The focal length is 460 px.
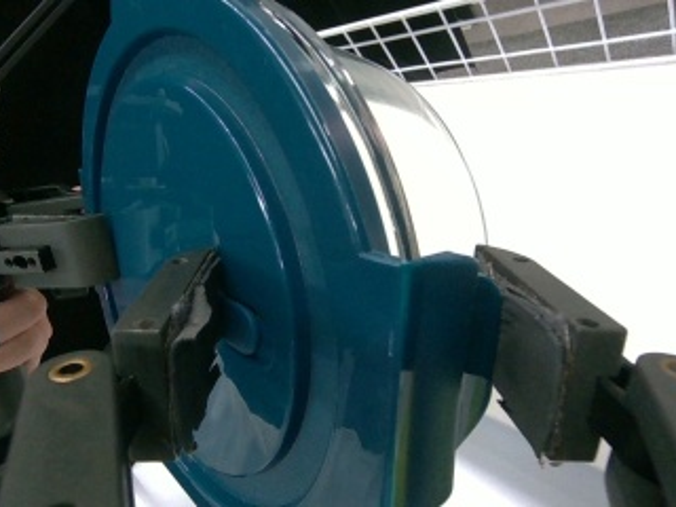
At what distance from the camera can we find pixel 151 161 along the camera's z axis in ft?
0.42

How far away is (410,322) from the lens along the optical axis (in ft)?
0.21

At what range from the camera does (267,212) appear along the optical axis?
8.1 cm

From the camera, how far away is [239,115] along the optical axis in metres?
0.09

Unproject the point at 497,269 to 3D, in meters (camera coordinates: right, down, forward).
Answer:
(0.030, 0.003, 0.091)

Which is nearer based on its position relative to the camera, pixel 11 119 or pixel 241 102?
pixel 241 102

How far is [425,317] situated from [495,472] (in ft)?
1.11

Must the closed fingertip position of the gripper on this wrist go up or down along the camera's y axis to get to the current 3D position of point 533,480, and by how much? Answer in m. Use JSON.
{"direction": "down", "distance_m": 0.154}

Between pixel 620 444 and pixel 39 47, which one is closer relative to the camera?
pixel 620 444

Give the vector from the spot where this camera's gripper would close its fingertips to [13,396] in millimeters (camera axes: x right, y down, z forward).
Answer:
(-168, 67, 111)

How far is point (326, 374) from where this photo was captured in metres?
0.08

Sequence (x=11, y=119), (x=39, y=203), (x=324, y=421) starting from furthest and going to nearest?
(x=11, y=119) > (x=39, y=203) > (x=324, y=421)

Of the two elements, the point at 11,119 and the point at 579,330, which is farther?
the point at 11,119

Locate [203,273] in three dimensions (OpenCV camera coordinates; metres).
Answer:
(-0.026, 0.004, 0.088)

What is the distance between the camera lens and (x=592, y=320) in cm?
7.0

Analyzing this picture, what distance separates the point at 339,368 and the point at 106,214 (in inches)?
5.35

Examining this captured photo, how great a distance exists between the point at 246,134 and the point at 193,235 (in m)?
0.04

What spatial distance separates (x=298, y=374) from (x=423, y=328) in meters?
0.03

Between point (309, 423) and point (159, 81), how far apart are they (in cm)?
8.9

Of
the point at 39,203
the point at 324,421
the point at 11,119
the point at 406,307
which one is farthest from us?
the point at 11,119

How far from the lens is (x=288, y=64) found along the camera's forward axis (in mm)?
73

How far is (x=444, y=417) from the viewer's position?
73 millimetres

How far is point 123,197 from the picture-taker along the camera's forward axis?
0.16 meters

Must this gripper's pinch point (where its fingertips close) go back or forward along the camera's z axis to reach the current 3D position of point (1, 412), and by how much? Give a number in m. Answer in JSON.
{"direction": "forward", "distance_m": 0.109}

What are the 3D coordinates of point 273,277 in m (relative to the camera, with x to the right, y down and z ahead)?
(-0.012, 0.004, 0.083)

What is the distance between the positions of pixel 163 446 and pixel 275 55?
6.5cm

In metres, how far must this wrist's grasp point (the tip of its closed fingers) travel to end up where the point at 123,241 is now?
0.10
